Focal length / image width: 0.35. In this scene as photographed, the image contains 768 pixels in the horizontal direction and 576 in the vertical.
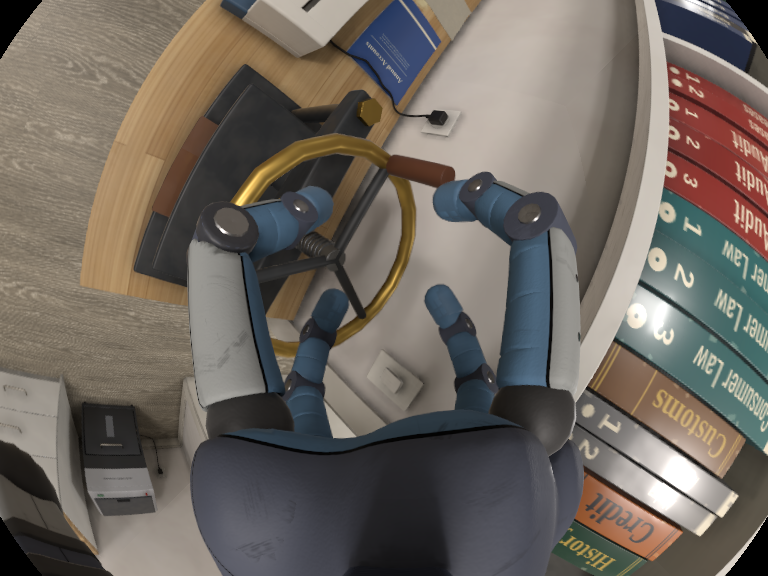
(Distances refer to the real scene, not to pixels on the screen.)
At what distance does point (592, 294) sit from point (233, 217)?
32.3 cm

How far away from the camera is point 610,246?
242 millimetres

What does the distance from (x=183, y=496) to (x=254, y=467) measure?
2167 mm

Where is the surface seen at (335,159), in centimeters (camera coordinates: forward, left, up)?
(30.0, 5.9, 15.7)

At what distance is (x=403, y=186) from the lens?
26.9 cm

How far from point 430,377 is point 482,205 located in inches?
17.75

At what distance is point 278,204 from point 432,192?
522mm

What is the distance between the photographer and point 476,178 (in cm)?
9.4

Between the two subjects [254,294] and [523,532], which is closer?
[523,532]

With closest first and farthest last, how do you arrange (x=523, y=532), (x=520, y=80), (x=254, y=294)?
(x=523, y=532) → (x=254, y=294) → (x=520, y=80)

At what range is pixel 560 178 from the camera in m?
0.397

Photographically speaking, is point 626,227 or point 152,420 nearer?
point 626,227

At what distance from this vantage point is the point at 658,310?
140 mm

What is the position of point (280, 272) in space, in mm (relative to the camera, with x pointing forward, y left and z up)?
(217, 88, 13)

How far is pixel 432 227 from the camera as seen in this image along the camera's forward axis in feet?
1.770

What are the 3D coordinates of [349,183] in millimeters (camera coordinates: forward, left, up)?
(637, 86, 262)

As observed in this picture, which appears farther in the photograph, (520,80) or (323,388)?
(520,80)

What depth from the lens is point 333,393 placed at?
59.5cm

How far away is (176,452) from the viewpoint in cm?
133.1

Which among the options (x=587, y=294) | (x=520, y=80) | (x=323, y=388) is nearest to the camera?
(x=323, y=388)

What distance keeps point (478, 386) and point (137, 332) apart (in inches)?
66.14

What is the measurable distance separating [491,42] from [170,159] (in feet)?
2.867

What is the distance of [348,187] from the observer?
641 mm
